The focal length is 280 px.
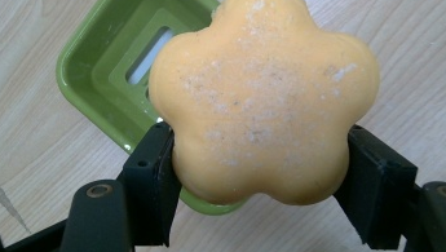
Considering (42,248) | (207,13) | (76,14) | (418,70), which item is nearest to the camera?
(42,248)

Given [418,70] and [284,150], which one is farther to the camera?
[418,70]

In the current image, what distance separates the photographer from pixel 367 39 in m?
0.169

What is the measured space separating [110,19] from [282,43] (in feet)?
0.390

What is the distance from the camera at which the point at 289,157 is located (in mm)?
73

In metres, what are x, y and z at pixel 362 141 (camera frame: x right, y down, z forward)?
(0.041, 0.005, 0.081)

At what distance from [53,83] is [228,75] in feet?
0.571

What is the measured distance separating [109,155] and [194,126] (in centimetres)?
14.1

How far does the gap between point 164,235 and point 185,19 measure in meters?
0.126

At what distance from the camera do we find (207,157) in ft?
0.241

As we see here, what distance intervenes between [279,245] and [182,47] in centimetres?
15.3

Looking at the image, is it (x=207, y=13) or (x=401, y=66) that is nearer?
(x=207, y=13)

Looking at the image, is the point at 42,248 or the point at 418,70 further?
the point at 418,70

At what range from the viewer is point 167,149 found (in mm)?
81

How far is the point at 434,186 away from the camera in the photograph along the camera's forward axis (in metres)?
0.067

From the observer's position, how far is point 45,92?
19.8 centimetres

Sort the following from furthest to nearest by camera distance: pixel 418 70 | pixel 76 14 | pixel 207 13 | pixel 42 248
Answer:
1. pixel 76 14
2. pixel 418 70
3. pixel 207 13
4. pixel 42 248

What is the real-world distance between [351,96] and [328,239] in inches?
5.44

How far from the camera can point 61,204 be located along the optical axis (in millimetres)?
201

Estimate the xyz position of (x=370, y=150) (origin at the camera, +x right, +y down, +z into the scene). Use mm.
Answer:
(40, 7, 75)

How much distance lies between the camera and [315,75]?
7.0 cm

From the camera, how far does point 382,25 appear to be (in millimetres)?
168

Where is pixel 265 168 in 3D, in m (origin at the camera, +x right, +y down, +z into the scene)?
(0.011, 0.011, 0.074)
